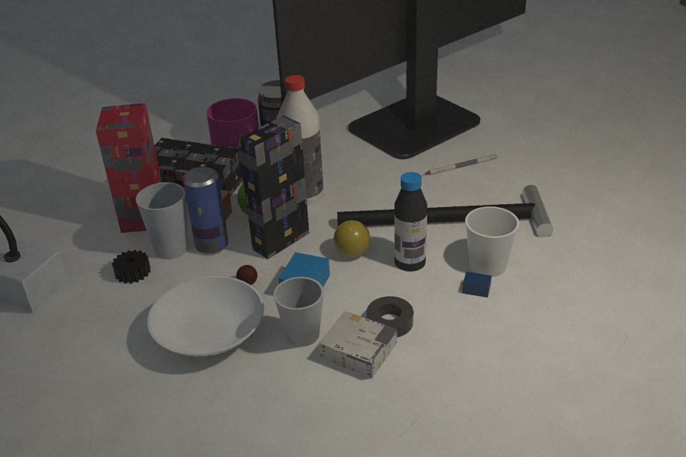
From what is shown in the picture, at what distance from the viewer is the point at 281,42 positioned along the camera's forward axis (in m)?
1.280

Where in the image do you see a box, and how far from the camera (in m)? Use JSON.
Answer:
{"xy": [127, 159], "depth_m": 1.254}

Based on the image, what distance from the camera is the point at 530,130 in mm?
1552

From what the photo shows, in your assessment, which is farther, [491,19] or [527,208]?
[491,19]

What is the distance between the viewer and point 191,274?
1239 mm

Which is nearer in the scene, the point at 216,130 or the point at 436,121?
the point at 216,130

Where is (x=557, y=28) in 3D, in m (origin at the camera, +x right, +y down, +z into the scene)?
(0.511, -0.477, 1.936)

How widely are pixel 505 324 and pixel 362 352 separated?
21.3cm

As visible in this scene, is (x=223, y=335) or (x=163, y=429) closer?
(x=163, y=429)

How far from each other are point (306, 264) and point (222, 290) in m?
0.127

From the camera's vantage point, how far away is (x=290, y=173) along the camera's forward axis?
1220 mm

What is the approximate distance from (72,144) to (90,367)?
0.627 m

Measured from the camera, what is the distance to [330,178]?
1441mm

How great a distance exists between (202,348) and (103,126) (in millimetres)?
380

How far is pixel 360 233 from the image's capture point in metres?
1.225

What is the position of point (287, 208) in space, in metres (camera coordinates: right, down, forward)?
(-0.085, -0.031, 1.247)

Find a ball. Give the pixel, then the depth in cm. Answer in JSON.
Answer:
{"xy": [351, 238], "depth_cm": 122.1}

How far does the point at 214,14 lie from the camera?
6.858ft

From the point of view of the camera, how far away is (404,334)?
3.660 feet
